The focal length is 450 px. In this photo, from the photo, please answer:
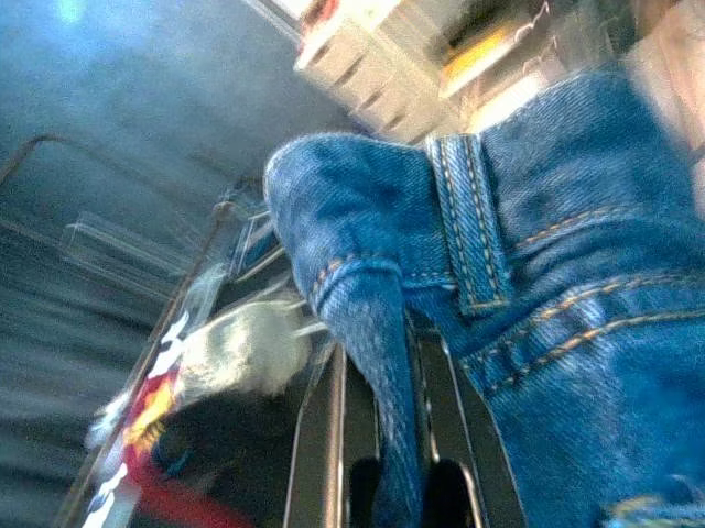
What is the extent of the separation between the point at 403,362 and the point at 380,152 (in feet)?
0.206

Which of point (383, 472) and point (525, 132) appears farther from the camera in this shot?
point (525, 132)

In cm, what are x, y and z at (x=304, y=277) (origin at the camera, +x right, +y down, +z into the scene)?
(-1.1, 0.3, 9.6)

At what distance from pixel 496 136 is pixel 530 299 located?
0.169 feet

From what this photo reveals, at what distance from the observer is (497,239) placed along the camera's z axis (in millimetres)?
113

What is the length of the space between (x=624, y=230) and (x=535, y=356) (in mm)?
41

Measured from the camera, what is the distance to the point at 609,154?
117mm

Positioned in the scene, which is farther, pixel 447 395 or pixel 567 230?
pixel 567 230

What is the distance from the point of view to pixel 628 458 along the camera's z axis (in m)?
0.089

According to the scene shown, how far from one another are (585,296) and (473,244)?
28 millimetres

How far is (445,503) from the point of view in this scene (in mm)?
65

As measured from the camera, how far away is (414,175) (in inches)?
4.64

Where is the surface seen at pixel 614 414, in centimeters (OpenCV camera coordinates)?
(5.3, 3.1, 9.0)

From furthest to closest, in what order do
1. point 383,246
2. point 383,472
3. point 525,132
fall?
point 525,132 → point 383,246 → point 383,472

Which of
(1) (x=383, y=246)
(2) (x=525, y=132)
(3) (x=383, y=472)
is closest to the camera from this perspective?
(3) (x=383, y=472)

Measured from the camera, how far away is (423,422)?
0.069 metres

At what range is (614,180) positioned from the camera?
114 millimetres

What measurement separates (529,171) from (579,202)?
0.053 ft

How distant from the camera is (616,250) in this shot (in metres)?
0.111

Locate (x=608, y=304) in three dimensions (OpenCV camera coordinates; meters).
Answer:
(0.057, 0.010, 0.100)

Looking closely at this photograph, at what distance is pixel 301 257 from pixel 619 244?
8.0 cm

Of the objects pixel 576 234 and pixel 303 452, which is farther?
pixel 576 234

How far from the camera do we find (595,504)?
0.086 m
